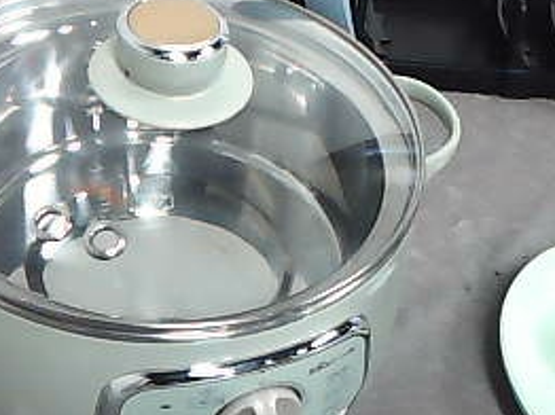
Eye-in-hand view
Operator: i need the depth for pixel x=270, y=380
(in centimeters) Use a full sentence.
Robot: Along the camera's viewing axis, pixel x=270, y=380 is 39.0cm out.
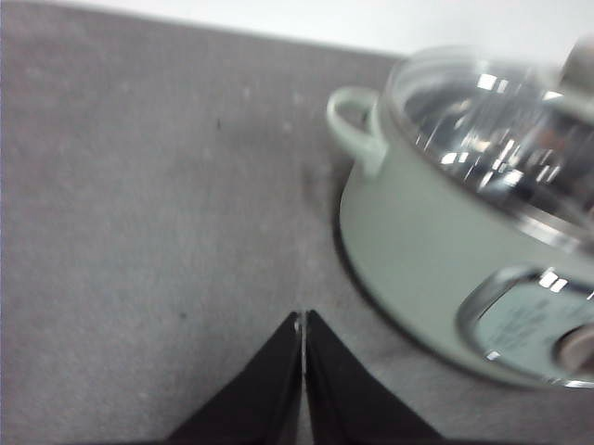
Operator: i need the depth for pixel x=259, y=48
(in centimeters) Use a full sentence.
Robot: Along the camera's viewing axis, pixel x=259, y=48 is 63.4cm out.
